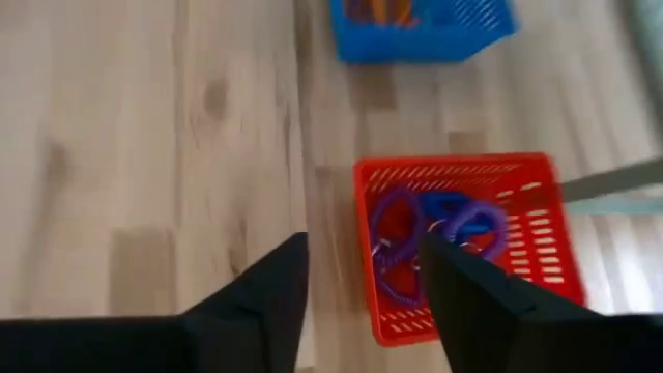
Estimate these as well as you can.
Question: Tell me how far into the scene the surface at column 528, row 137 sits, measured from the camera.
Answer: Close to 319 mm.

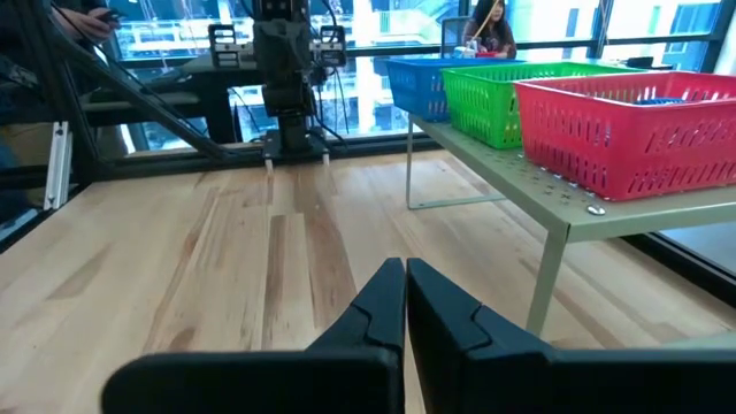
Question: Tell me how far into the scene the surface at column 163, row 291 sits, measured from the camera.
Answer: Close to 369 mm.

